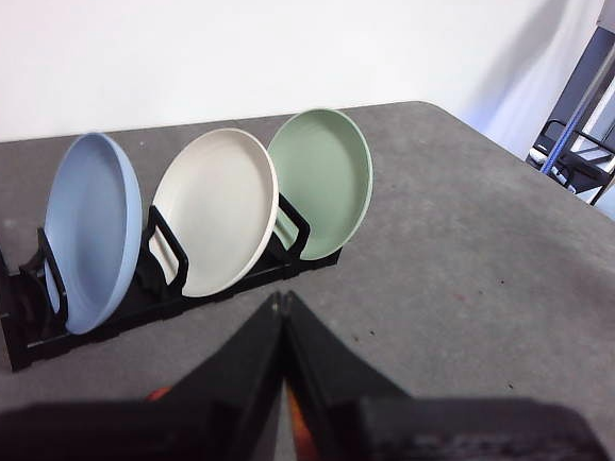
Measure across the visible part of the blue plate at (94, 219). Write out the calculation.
Real size ≈ 19.0 cm
Edges: (93, 133), (93, 327)
Size in the image = 327 − 133 = 194 px
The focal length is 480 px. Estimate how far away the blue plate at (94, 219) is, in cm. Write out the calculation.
Depth = focal length × real size ÷ size in the image = 480 × 19.0 ÷ 194 = 47.0 cm
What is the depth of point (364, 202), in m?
0.56
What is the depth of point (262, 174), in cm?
55.4
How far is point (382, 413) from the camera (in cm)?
5.5
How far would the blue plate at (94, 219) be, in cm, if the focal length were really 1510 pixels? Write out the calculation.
Depth = focal length × real size ÷ size in the image = 1510 × 19.0 ÷ 194 = 147.9 cm
